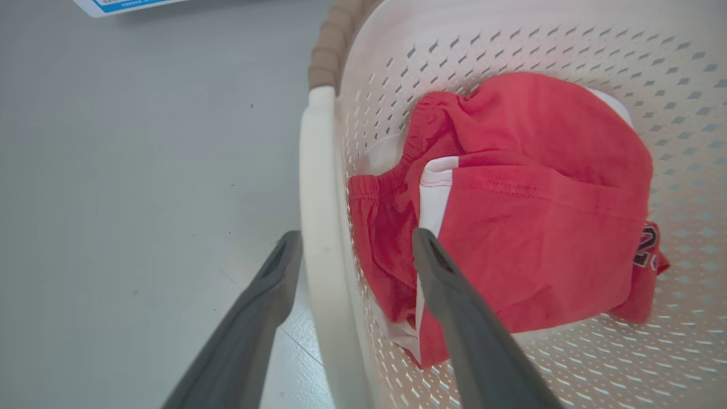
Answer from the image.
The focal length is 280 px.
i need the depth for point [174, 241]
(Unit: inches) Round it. About 10in.
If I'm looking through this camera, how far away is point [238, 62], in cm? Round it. About 27cm.
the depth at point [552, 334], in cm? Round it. About 22cm.
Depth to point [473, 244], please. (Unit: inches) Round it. About 7in.
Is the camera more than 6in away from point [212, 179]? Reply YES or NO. YES.
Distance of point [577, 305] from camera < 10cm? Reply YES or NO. NO.
